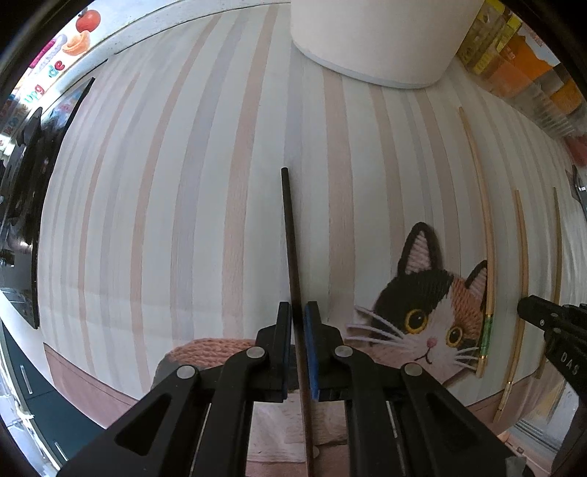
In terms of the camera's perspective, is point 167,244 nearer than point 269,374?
No

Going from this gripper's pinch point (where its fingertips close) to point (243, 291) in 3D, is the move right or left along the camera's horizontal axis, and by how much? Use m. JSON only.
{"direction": "left", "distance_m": 0.029}

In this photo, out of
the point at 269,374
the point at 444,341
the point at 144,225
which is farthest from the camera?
the point at 144,225

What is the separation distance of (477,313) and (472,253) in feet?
0.135

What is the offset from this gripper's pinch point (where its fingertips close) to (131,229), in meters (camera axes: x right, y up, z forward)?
(-0.117, 0.048, 0.000)

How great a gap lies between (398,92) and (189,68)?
0.179m

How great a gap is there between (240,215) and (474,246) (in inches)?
5.97

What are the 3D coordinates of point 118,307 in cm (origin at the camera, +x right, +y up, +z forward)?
(-13.4, -4.5, 12.8)

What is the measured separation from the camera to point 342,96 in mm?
126

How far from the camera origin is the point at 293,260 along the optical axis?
0.391ft

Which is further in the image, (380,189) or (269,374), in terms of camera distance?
(380,189)

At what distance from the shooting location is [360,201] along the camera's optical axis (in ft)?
0.398

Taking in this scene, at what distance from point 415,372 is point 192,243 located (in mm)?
131

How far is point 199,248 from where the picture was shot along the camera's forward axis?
0.413ft

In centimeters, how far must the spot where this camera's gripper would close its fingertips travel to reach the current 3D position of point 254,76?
16.7

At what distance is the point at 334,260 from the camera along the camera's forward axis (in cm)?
12.0

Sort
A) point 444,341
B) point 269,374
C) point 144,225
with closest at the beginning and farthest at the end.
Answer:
point 269,374 < point 444,341 < point 144,225

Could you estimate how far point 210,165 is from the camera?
12.9 centimetres

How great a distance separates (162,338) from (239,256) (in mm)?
81

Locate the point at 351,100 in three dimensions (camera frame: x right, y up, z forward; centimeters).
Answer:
(3.8, 10.0, 12.5)

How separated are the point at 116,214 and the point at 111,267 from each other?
1.63 inches

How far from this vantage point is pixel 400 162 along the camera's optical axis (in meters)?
0.121

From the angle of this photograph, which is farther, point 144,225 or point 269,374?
point 144,225

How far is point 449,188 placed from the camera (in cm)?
11.8

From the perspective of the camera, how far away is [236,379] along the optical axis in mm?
60

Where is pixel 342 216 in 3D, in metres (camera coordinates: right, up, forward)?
(0.026, 0.017, 0.121)

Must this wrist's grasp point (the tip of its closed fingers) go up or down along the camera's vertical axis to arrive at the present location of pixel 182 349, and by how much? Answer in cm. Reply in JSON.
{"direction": "down", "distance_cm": 2.5}
